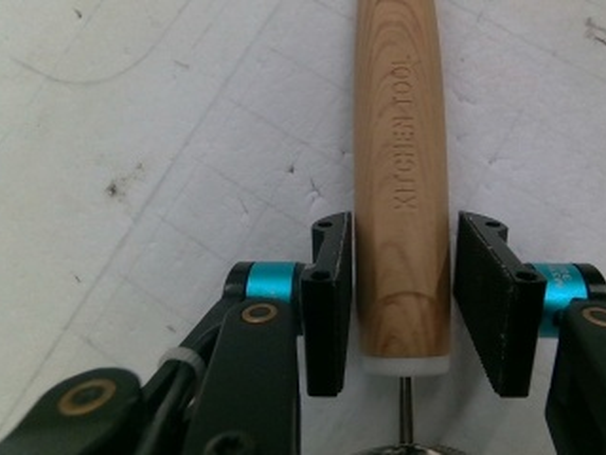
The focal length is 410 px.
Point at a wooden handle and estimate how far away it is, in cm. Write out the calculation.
Position in the image: (400, 135)
Endpoints: (357, 180), (446, 179)
Apparent size = √((446 - 357)² + (180 - 179)²) = 89 px
Actual size ≈ 2.0 cm
Depth = focal length · actual size / apparent size = 410 · 2.0 / 89 = 9.2 cm
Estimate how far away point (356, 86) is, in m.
0.109
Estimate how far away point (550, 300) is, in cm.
6.9
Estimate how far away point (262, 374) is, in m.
0.053
